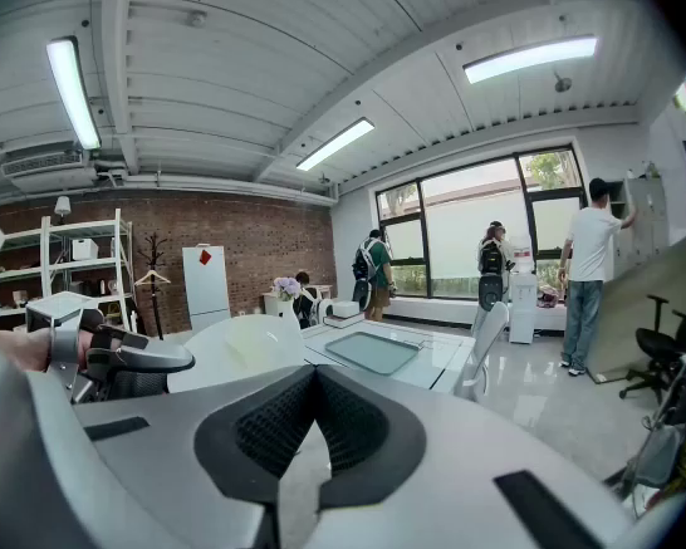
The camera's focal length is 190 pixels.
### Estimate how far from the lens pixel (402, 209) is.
3.63 metres

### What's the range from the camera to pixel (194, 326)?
1.97 metres

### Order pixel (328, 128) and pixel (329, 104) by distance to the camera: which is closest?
pixel (329, 104)

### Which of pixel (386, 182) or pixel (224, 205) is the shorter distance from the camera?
pixel (224, 205)

